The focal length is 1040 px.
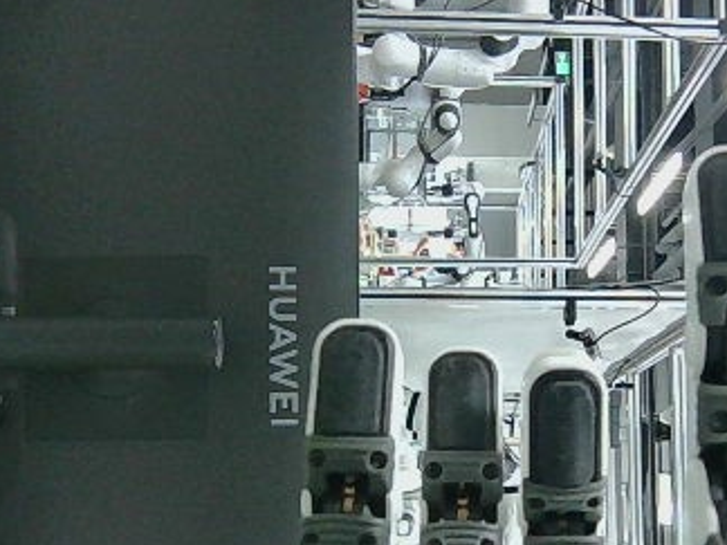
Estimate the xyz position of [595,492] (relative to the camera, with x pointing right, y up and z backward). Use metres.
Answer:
(0.049, -0.046, -0.212)

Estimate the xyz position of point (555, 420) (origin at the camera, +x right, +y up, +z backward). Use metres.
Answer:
(0.041, -0.032, -0.219)

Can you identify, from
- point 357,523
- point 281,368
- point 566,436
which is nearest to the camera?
point 357,523

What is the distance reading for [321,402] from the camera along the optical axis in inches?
8.42

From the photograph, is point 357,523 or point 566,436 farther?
point 566,436

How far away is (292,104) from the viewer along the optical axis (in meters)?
0.717

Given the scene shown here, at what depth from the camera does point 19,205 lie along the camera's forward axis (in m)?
0.725

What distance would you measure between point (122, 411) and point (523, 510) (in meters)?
0.521

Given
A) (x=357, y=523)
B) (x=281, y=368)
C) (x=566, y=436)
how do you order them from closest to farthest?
1. (x=357, y=523)
2. (x=566, y=436)
3. (x=281, y=368)

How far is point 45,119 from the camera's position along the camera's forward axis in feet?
2.406

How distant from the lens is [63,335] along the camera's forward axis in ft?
2.083

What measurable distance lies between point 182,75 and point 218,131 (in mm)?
45

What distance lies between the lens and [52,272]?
2.351 ft

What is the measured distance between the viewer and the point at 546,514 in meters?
0.217

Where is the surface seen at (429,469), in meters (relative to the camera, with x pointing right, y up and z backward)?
(0.015, -0.045, -0.236)

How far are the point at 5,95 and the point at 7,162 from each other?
0.150 feet

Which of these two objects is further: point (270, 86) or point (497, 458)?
point (270, 86)

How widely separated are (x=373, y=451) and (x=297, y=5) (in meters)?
0.563

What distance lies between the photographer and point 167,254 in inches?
28.00

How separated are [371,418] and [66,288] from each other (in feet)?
1.773

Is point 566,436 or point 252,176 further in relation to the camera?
point 252,176

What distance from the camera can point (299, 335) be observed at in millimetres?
696

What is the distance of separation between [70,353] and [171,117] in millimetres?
181
